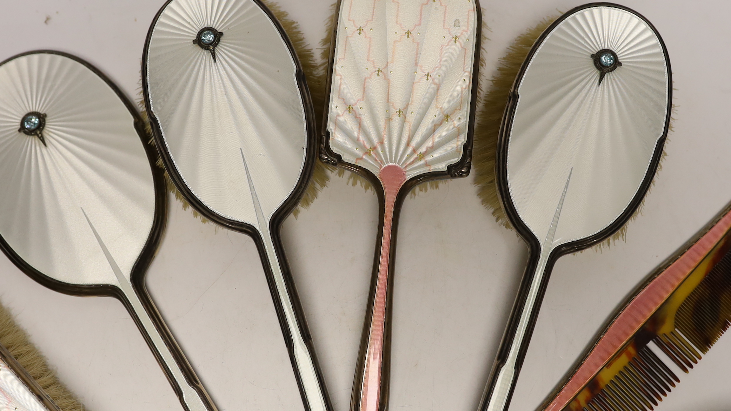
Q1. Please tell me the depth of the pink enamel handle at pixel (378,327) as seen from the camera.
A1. 34.0cm.

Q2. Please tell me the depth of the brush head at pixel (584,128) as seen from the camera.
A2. 35.7cm.

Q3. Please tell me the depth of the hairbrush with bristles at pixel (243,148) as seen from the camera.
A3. 35.9cm.

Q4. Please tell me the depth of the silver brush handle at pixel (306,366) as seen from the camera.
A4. 34.4cm.

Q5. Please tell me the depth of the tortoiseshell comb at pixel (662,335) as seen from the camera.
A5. 36.2cm.

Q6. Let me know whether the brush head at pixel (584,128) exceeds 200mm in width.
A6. No.

